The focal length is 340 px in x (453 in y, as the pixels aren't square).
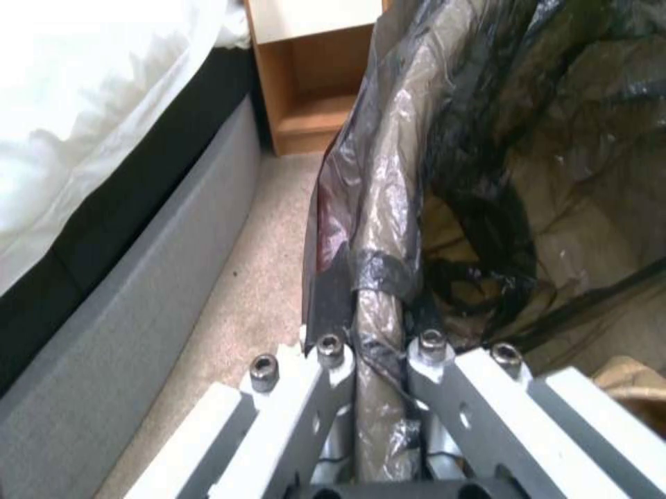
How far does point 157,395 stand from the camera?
0.599m

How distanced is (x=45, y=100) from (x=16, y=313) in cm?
19.0

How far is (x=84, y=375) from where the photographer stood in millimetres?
463

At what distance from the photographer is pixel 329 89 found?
1340 millimetres

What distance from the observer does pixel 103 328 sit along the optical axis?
48.8cm

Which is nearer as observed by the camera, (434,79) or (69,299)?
(434,79)

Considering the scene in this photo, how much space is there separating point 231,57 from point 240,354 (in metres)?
0.586

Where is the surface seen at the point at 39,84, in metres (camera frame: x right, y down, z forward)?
(-0.334, -0.143, 0.380)

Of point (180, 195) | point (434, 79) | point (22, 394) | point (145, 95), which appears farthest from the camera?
point (180, 195)

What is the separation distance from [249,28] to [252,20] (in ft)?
0.075

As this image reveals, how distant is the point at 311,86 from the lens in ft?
4.531

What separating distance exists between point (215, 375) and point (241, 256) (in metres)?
0.275

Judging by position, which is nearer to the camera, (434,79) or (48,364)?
(434,79)

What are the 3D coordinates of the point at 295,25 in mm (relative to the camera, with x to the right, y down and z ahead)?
(-106, -486, 965)

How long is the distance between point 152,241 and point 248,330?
0.223 m

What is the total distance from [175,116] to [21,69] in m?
0.292

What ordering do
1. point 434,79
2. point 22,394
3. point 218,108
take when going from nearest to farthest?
point 434,79
point 22,394
point 218,108

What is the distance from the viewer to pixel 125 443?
54.0 cm

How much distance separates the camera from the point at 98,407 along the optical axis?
0.486 m

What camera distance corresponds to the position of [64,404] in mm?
439

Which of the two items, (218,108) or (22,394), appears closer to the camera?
(22,394)

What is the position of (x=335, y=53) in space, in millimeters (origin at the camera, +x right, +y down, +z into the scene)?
(13, -573, 1305)

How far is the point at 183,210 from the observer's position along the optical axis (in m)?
0.651
